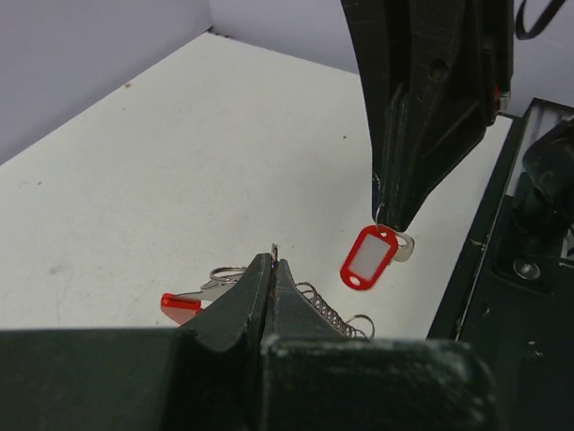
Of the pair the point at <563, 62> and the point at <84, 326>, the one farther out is the point at <563, 62>.
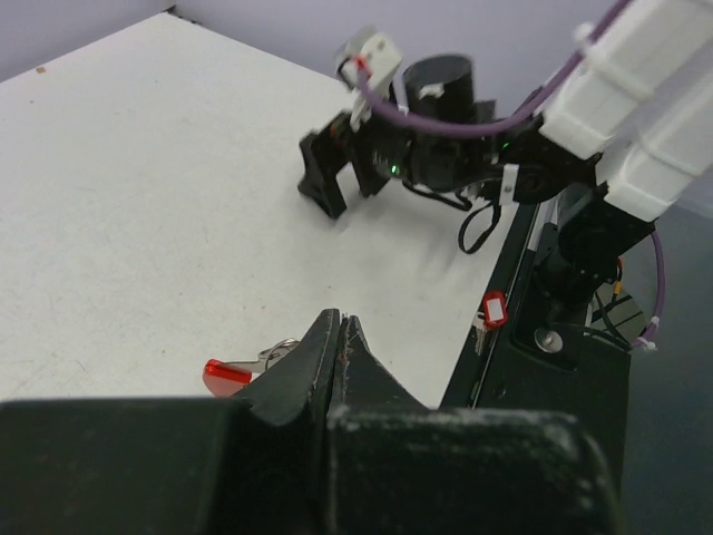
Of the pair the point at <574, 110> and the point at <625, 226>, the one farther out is the point at <625, 226>.
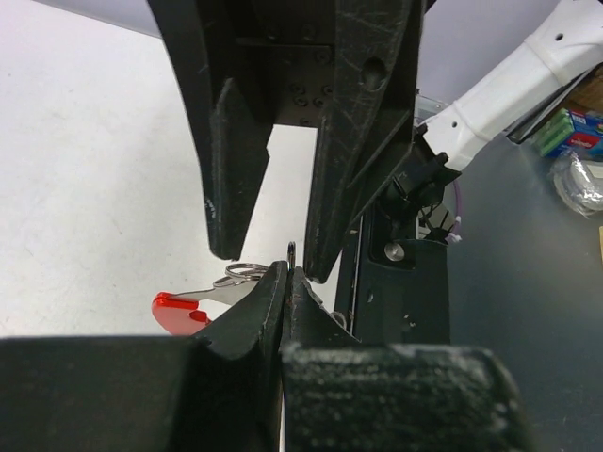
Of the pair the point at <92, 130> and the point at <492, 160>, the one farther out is the point at <492, 160>.
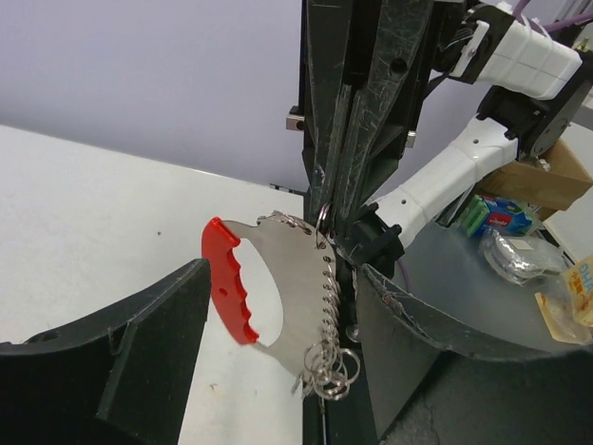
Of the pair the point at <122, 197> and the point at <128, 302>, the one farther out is the point at <122, 197>.
